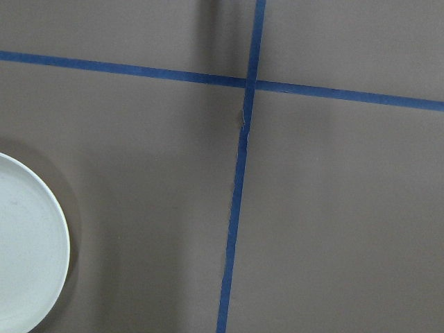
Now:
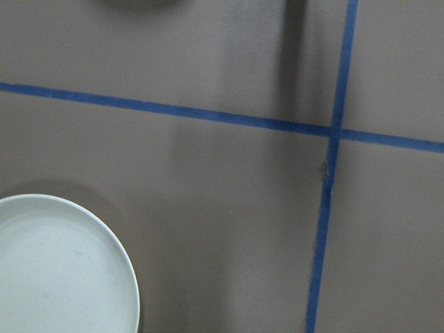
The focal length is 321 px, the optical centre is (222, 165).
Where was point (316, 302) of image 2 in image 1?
[236, 238]
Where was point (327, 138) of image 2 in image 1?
[244, 89]
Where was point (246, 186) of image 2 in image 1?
[170, 135]
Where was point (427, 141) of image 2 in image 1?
[331, 90]
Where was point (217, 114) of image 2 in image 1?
[141, 69]
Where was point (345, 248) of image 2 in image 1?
[261, 189]
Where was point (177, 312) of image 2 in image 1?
[109, 254]
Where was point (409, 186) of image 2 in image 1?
[317, 131]
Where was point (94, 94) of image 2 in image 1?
[23, 52]
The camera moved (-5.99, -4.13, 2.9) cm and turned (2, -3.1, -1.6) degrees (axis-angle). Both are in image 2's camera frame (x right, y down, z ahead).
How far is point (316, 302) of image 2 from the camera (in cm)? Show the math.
In image 1: (236, 238)
Lens distortion: small
Without the rotation = (236, 238) rotated by (-2, 3.1, 1.6) degrees = (251, 251)
Parallax in x = 251 - 316 = -65 px
Pixels from centre = 251 - 222 = 29 px
Depth = (focal length * move right - pixels from centre * move ahead) / parallax = (321 * (-5.99) - 29 * 2.9) / (-65) = (-1922.79 - 84.1) / (-65) = -2006.89 / (-65) = 30.9 cm
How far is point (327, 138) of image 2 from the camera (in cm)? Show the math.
In image 1: (244, 89)
Lens distortion: small
Without the rotation = (244, 89) rotated by (-2, 3.1, 1.6) degrees = (263, 101)
Parallax in x = 263 - 327 = -64 px
Pixels from centre = 263 - 222 = 41 px
Depth = (focal length * move right - pixels from centre * move ahead) / parallax = (321 * (-5.99) - 41 * 2.9) / (-64) = (-1922.79 - 118.9) / (-64) = -2041.69 / (-64) = 31.9 cm
